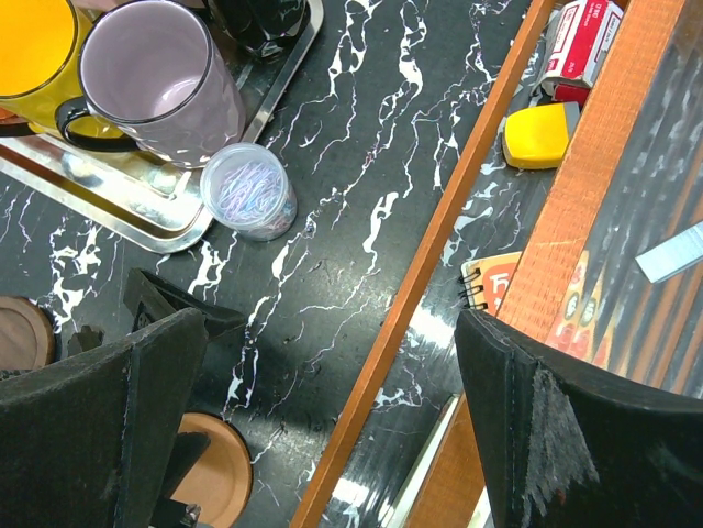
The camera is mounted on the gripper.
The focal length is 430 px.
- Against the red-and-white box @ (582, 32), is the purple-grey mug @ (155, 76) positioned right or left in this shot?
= left
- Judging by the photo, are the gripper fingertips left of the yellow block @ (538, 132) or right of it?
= left
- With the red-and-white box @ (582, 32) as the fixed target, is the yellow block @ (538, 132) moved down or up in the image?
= up
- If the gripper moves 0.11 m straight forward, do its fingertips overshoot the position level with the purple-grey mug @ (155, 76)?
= No.
